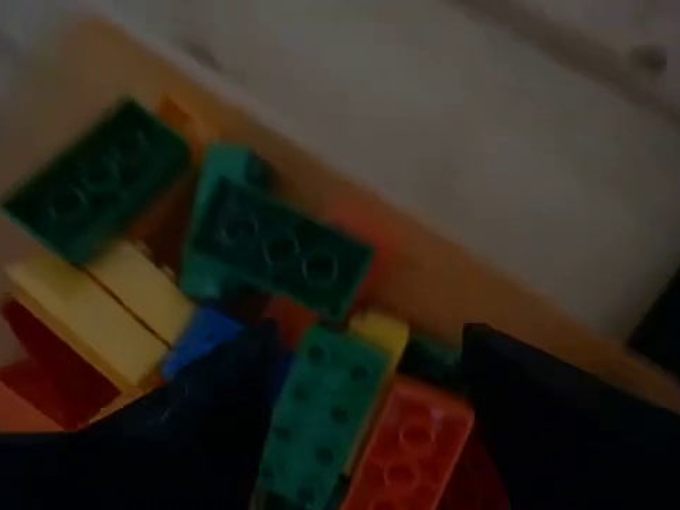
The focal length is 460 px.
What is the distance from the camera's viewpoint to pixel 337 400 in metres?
0.168

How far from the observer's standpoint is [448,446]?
0.558 feet

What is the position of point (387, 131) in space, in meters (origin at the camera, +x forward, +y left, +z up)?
(0.211, -0.021, 0.056)

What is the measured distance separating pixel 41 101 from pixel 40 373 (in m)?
0.133

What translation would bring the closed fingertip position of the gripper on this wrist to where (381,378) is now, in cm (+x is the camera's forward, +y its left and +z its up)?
(5.9, -0.7, -2.6)

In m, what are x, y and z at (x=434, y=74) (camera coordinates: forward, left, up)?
(0.208, -0.042, 0.081)

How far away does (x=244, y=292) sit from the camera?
0.185 m

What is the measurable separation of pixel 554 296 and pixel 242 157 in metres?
0.147

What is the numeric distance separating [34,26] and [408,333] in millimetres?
234

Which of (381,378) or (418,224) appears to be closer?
(381,378)

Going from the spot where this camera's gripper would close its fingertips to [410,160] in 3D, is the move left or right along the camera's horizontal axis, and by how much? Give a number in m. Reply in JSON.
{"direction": "right", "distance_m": 0.023}

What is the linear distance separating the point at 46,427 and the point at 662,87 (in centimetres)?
30.1

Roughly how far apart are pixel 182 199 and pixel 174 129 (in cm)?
2.8

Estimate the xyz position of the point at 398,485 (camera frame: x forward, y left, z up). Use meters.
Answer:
(0.171, -0.022, -0.086)

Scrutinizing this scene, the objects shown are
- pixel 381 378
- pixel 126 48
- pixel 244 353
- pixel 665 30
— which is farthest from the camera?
pixel 126 48

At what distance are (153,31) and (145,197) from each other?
0.098 metres

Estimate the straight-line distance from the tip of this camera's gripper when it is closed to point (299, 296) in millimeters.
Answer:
66

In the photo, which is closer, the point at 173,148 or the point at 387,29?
the point at 173,148

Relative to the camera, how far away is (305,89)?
213mm

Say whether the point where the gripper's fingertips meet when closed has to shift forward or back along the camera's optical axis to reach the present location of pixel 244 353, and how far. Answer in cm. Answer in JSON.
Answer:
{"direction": "back", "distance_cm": 2.5}

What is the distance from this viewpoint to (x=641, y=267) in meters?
0.202

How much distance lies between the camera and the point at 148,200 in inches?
6.89

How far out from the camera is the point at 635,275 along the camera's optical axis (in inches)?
7.97

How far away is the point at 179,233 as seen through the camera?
7.62 inches

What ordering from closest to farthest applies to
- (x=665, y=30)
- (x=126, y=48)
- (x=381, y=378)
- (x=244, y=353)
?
(x=244, y=353) → (x=381, y=378) → (x=665, y=30) → (x=126, y=48)

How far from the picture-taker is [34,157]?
0.228 meters
